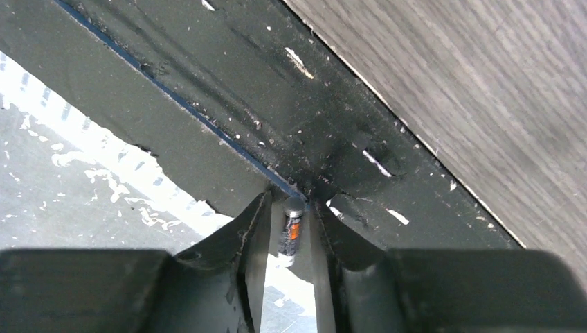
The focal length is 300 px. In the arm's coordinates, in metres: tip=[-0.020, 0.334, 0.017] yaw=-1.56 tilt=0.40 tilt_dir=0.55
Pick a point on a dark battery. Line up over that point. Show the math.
Dark battery: pixel (294, 205)
Going straight down, the gripper lands at: (289, 200)
Offset right in the picture ≈ 0.003 m
Offset up in the picture ≈ -0.002 m
Picture right, in the arm's axes = (cos(yaw), sin(yaw)) = (cos(-1.56), sin(-1.56)) = (0.011, -1.000)
Picture up, in the arm's axes = (-sin(yaw), cos(yaw)) = (1.000, 0.011)
Move = offset right × picture right + offset up × picture up = 0.003 × (0.011, -1.000) + (-0.002) × (1.000, 0.011) = (-0.002, -0.003) m
Target = tip + move = (-0.020, 0.334) + (-0.002, -0.003) = (-0.022, 0.331) m
Length of the move = √((-0.002)² + (-0.003)²) = 0.004 m
Lined up already (within 0.02 m)? 0.004 < 0.02, so yes
